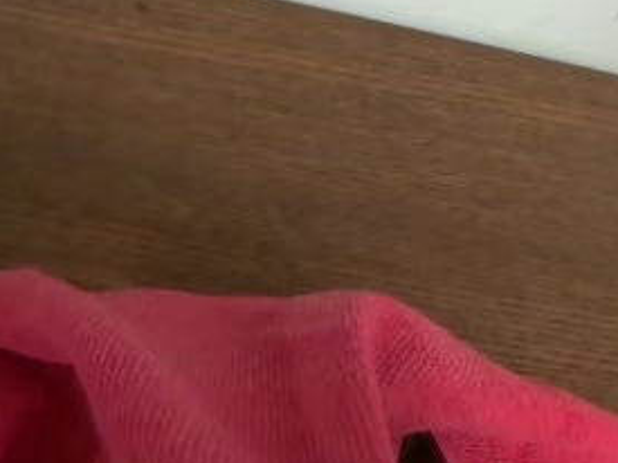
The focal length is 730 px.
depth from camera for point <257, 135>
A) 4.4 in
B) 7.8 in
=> B) 7.8 in
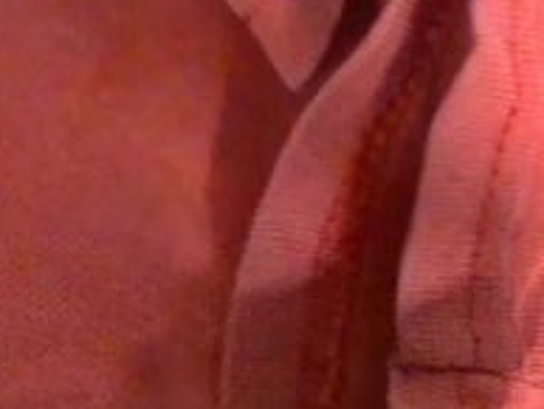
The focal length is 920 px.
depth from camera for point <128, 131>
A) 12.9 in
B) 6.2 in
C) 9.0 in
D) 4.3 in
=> D) 4.3 in
